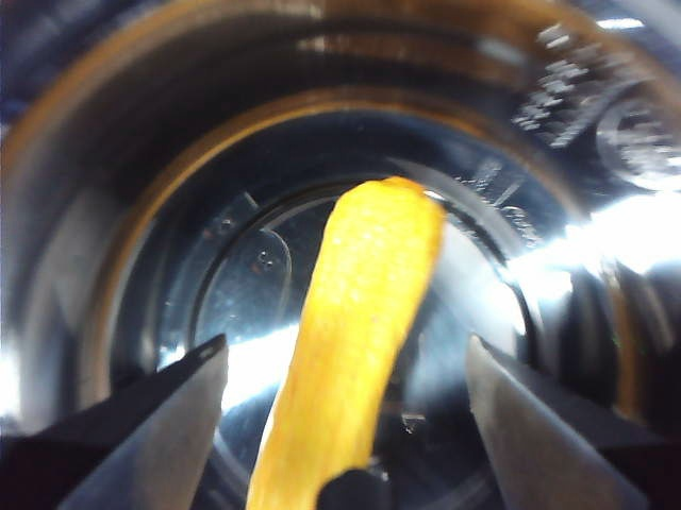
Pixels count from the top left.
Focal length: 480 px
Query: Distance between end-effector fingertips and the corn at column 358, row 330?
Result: Close to 0.6 centimetres.
